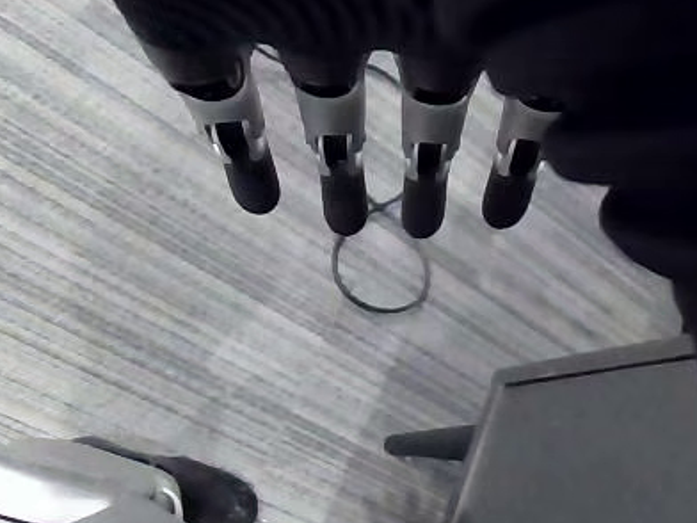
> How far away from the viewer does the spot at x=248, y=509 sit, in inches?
22.3 inches
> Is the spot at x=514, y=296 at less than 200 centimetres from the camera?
Yep
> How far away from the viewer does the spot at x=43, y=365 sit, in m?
0.562 metres
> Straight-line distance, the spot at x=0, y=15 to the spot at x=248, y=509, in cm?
57.3 centimetres
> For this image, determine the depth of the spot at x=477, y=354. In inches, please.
28.3 inches
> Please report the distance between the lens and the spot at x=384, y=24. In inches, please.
2.9 inches
